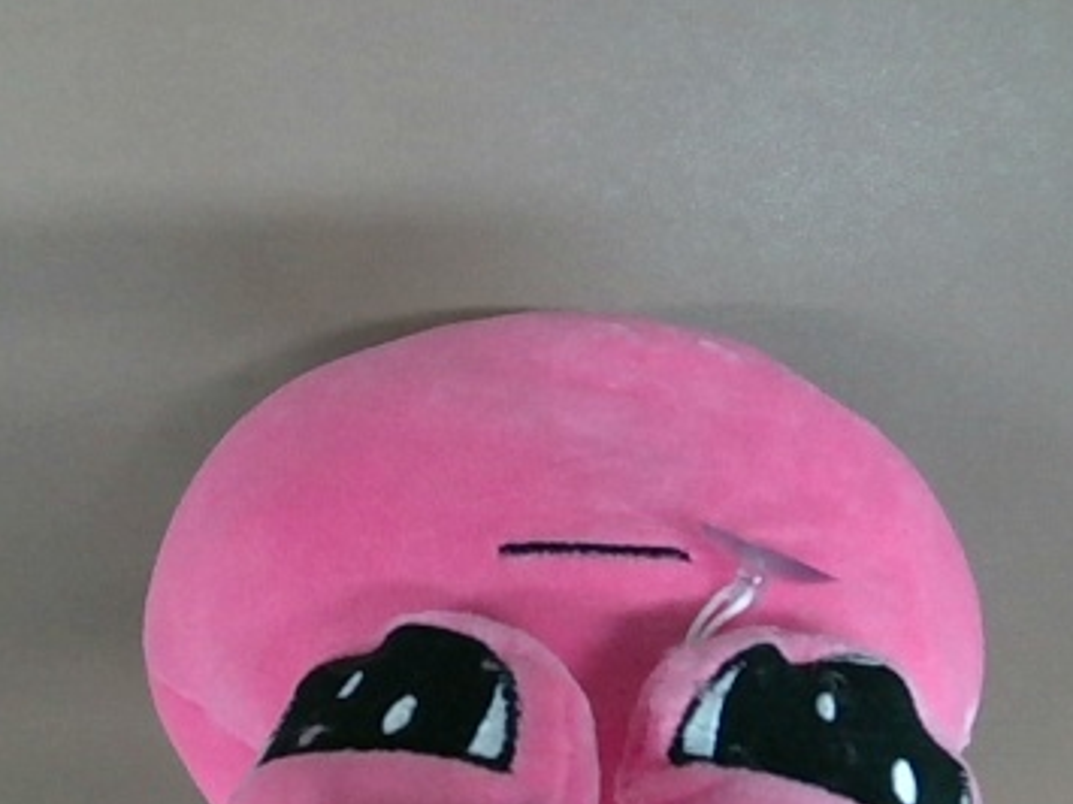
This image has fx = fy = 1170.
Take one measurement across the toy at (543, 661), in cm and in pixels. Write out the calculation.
Real size ≈ 17.6 cm
Endpoints: (149, 659), (980, 665)
Size in the image = √((980 - 149)² + (665 - 659)²) = 831 px
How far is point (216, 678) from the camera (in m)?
0.230
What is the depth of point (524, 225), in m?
0.318
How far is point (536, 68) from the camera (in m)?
0.309
